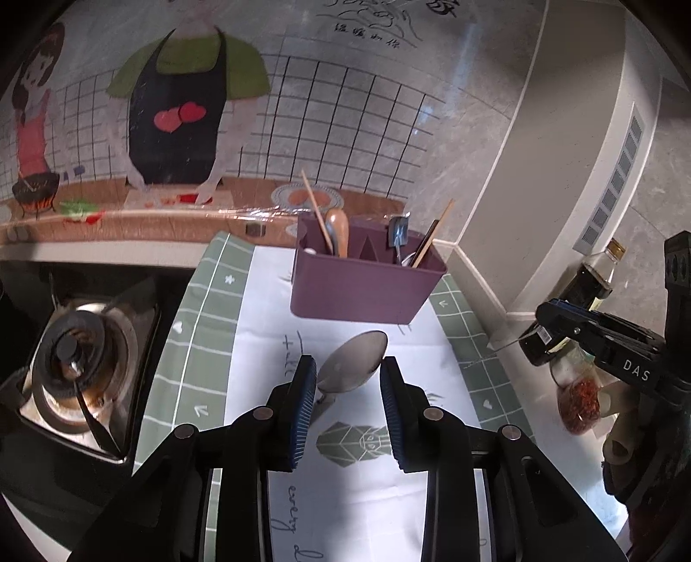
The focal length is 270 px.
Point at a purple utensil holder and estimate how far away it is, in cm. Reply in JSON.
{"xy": [366, 285], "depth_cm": 31.5}
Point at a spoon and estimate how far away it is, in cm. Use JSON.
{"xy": [356, 371], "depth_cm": 13.1}
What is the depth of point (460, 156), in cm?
38.4
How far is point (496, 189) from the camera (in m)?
0.405
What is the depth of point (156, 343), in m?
0.242
